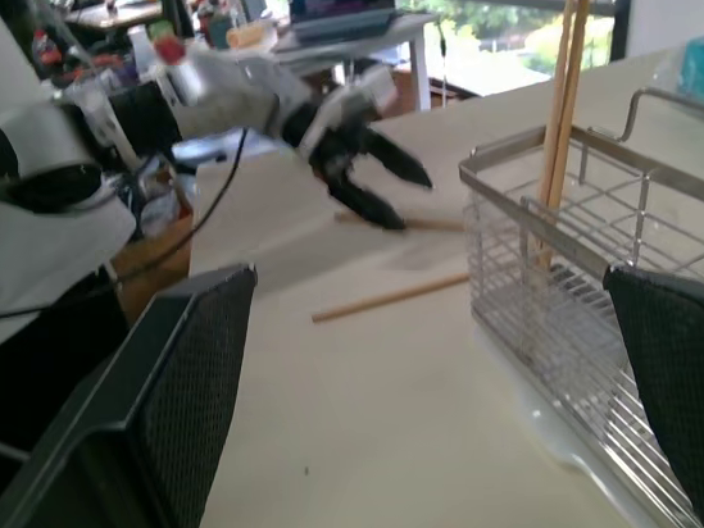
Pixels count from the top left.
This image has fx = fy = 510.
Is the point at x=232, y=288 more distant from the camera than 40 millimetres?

Yep.

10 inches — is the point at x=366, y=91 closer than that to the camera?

Nope.

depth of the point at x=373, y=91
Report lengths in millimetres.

The depth is 435 millimetres.

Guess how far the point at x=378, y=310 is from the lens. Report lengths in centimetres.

Estimated at 40.5 centimetres.

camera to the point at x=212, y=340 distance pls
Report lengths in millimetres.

I'd say 77 millimetres.

